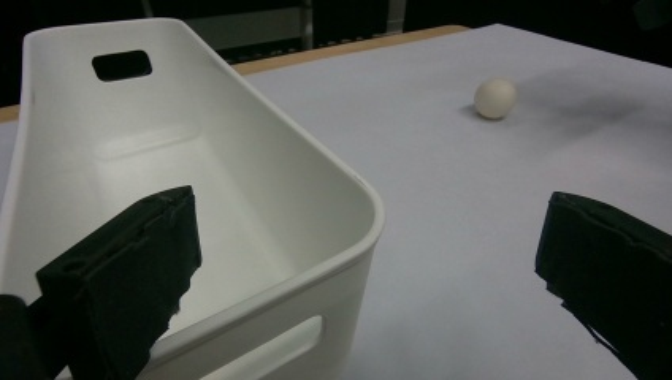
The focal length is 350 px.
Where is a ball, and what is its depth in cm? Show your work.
Location: (496, 98)
Edge pixels: (496, 79), (496, 119)
Apparent size = 119 - 79 = 40 px
True size ≈ 3.9 cm
Distance = focal length * true size / apparent size = 350 * 3.9 / 40 = 34.1 cm
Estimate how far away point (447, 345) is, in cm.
17.0
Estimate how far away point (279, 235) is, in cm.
20.1
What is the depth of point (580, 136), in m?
0.34
